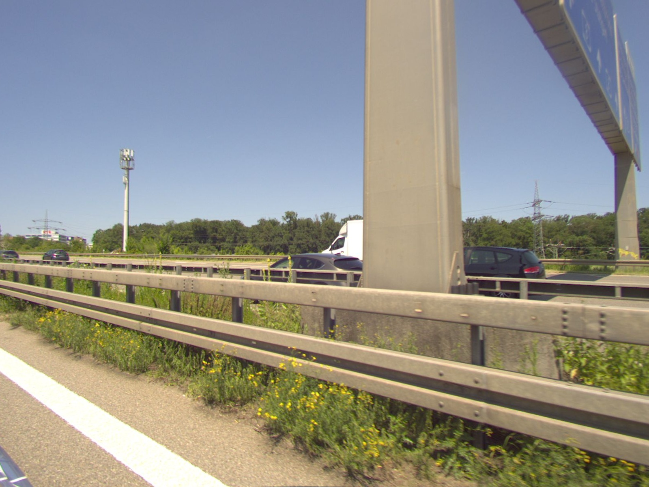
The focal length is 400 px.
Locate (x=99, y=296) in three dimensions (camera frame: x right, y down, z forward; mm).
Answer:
(-5406, 1227, 9507)

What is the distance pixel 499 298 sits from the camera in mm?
2598

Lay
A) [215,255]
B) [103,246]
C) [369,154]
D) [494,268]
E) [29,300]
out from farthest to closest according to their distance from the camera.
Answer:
[103,246]
[215,255]
[494,268]
[29,300]
[369,154]

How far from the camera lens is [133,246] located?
6289cm

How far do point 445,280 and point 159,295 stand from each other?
7073 mm

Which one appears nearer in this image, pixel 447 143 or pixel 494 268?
pixel 447 143

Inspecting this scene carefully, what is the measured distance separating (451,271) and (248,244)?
155 ft

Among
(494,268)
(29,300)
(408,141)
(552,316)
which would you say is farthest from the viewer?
(494,268)

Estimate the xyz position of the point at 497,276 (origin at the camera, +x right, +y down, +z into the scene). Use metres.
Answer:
(4.86, 0.88, 11.60)

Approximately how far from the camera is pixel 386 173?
4.68 m

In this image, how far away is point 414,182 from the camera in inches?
175

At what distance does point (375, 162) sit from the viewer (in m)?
4.77

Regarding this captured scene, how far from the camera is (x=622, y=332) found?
2.20m

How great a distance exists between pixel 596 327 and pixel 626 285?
3008mm

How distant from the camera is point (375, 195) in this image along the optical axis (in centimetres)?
476

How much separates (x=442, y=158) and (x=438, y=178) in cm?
21

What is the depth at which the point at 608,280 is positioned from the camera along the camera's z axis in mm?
4706

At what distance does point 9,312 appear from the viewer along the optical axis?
8.87 metres

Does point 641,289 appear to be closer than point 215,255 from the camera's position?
Yes

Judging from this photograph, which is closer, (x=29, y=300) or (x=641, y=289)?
(x=641, y=289)

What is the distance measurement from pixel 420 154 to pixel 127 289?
689cm

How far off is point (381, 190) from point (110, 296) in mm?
7524

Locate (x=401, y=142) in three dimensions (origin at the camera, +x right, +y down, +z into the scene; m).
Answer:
(0.86, -1.09, 4.54)
